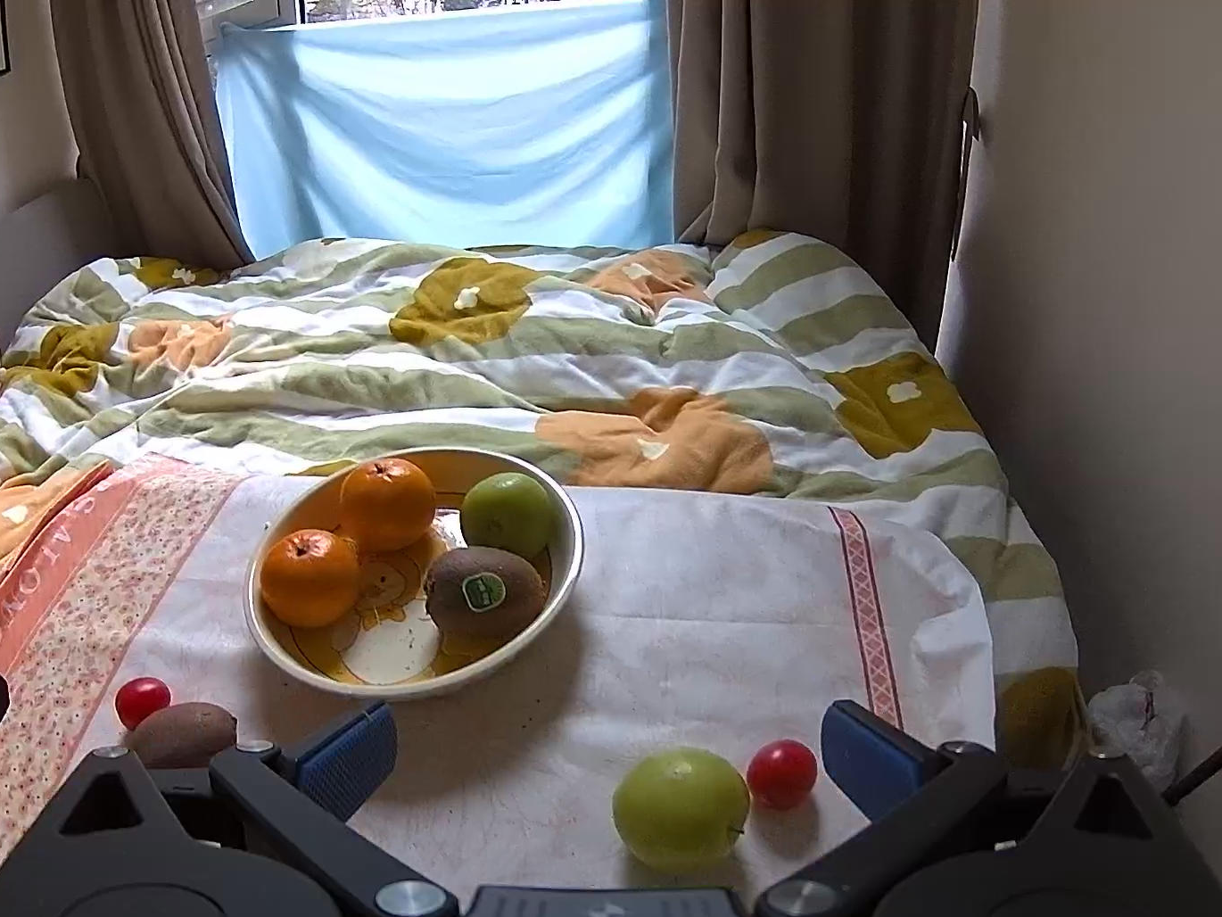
Question: Splitting the picture with one vertical line so the brown kiwi at pixel <483, 593> and the green apple at pixel <681, 807> land on different sides, which side gets the green apple at pixel <681, 807>: right or left?
Answer: Right

Question: If this image were projected onto a thin screen and watched from in front of the screen, would the green apple at pixel <681, 807> appear to the left or right of the brown kiwi at pixel <483, 593>?
Answer: Right

